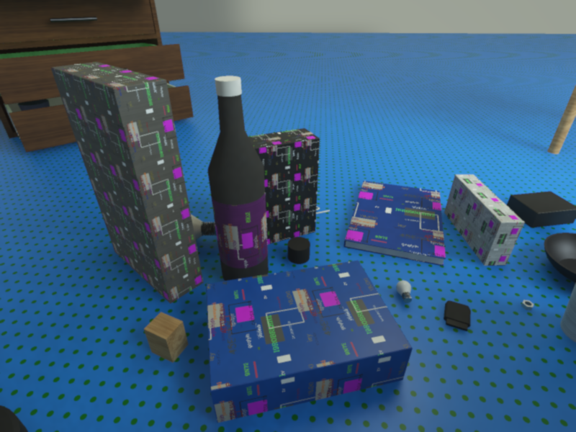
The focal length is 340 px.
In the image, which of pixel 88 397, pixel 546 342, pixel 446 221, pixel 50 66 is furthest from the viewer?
pixel 50 66

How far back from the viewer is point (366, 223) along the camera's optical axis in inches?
25.92

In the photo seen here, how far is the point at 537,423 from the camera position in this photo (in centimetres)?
36.6

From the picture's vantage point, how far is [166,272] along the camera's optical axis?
0.482 meters

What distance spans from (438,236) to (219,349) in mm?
440

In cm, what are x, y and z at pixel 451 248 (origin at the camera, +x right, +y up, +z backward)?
(29.4, -5.8, -61.9)

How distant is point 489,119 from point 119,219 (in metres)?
1.287

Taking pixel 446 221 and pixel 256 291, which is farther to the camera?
pixel 446 221

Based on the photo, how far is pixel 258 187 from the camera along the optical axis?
459mm

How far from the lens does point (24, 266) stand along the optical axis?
580 mm

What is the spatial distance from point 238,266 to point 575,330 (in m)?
0.456

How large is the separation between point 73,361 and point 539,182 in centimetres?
100.0

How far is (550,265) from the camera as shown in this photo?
0.579 meters

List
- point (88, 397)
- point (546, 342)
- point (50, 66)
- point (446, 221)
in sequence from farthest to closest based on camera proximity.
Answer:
point (50, 66) > point (446, 221) > point (546, 342) > point (88, 397)

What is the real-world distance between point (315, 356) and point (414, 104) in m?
1.319

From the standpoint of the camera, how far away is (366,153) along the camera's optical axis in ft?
3.242

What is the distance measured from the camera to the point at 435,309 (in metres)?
0.499

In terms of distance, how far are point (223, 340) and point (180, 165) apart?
8.62 inches

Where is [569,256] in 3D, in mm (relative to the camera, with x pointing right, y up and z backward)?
(482, -70, -589)

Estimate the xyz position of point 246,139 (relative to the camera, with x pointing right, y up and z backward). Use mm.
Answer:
(-53, 98, -439)

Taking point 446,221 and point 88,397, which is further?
point 446,221

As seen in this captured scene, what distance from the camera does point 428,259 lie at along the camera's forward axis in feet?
1.911
